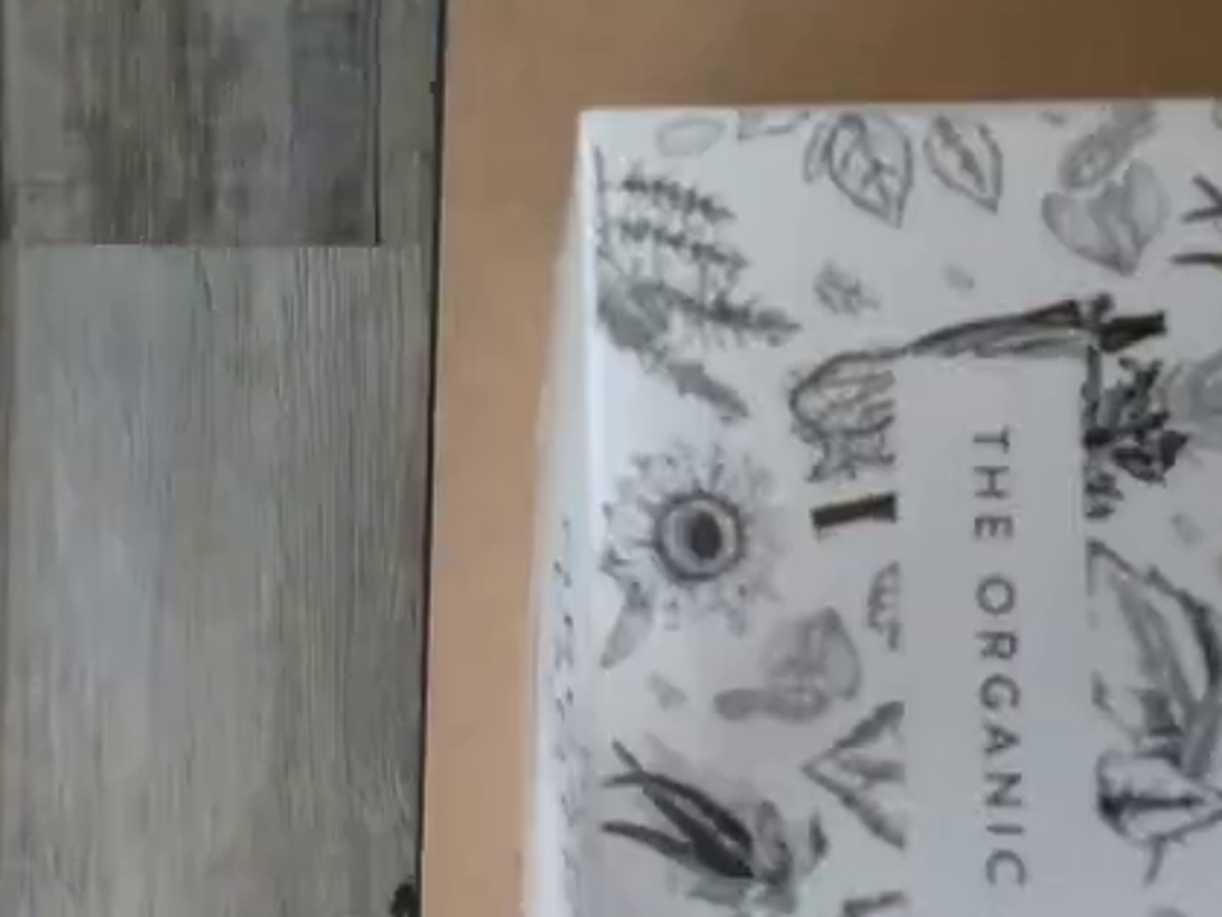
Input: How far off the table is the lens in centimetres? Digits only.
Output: 32.4
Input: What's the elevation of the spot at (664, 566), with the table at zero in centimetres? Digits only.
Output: 18.2
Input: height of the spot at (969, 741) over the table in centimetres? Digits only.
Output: 18.6
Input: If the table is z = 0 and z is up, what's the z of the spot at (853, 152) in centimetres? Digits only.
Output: 18.2
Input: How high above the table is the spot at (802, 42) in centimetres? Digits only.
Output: 0.0
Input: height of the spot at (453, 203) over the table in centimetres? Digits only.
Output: 0.0
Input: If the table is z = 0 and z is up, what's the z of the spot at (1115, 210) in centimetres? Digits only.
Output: 18.3
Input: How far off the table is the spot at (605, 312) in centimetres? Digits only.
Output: 18.0
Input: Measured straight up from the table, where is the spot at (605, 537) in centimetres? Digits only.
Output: 18.0
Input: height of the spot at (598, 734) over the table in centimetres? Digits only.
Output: 18.0
